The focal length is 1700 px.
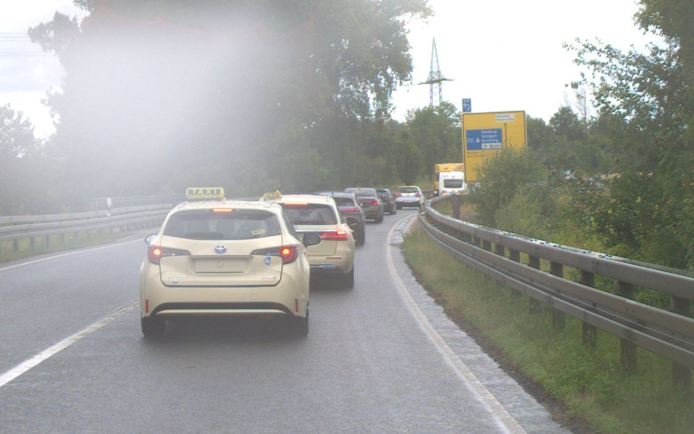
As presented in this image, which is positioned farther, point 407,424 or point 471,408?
point 471,408

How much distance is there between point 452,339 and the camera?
17884mm

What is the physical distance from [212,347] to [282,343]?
73 centimetres

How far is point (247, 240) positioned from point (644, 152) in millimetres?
9361

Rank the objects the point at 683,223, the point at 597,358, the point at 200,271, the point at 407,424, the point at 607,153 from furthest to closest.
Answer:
1. the point at 607,153
2. the point at 683,223
3. the point at 200,271
4. the point at 597,358
5. the point at 407,424

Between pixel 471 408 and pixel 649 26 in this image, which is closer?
pixel 471 408

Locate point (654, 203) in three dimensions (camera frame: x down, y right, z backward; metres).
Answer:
(-0.19, 4.42, -24.63)

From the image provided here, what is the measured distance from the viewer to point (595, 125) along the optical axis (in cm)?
2583

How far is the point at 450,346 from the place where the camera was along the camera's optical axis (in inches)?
676

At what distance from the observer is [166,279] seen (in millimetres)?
16997

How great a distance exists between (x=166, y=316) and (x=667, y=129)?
9.14 metres

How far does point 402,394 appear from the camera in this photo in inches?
513

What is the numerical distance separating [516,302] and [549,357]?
20.6 feet

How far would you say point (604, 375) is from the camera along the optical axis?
12635mm

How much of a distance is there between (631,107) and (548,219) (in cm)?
2193

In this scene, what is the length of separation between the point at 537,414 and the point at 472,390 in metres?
1.62

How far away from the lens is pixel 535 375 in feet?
46.1

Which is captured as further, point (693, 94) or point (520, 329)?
point (693, 94)

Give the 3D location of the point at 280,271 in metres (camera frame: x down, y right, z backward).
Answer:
(0.54, -0.67, -17.02)

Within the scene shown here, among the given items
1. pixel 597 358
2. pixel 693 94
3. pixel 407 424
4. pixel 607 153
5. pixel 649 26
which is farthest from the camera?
pixel 649 26

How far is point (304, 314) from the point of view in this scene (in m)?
17.1

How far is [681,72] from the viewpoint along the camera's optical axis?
78.9 feet

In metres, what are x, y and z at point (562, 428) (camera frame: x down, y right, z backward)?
(1.40, 1.44, -11.44)
